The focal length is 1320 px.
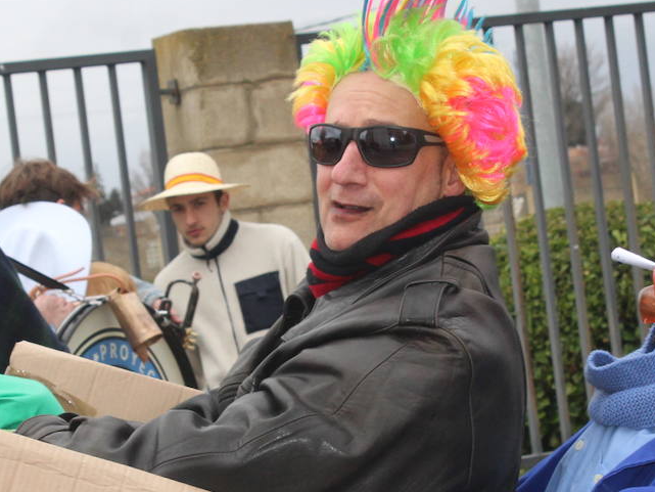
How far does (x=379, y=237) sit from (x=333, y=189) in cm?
15

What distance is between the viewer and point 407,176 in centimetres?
227

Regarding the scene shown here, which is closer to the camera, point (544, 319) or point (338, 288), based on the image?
point (338, 288)

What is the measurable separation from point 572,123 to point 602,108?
6611mm

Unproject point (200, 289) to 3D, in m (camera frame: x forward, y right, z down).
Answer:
(5.19, -0.50, 0.17)

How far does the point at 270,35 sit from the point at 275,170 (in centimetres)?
58

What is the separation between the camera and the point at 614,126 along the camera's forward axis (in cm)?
609

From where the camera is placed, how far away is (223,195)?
525 centimetres

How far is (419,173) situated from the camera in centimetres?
228

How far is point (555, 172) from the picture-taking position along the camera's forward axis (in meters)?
11.0

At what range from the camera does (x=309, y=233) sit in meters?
5.80

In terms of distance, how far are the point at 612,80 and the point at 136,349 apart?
9.29 ft

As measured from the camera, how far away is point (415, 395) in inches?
74.2

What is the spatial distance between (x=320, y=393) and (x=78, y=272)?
236 centimetres

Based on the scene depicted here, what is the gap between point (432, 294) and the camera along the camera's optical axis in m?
2.02

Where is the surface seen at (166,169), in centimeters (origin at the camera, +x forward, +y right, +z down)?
(546, -67, -32)

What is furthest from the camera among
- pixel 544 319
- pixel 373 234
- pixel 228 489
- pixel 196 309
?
pixel 544 319

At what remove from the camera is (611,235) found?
6.43 meters

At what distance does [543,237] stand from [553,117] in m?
0.60

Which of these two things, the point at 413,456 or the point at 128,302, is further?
the point at 128,302

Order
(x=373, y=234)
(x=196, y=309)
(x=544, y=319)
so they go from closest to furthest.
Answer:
1. (x=373, y=234)
2. (x=196, y=309)
3. (x=544, y=319)

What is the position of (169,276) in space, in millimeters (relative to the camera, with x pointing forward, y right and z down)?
(5275, -637, 123)
